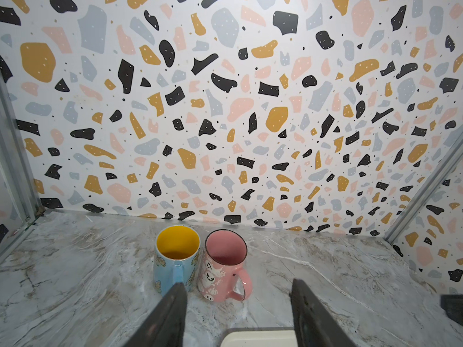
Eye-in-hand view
Horizontally, the blue mug at 178,241 falls on this side of the gripper in the photo: left
Going from the handle at 242,273 to the blue mug at 178,241 in camera left/right, up/down and forward/back terms: 13.4 cm to the left, 3.9 cm up and 5.8 cm forward.
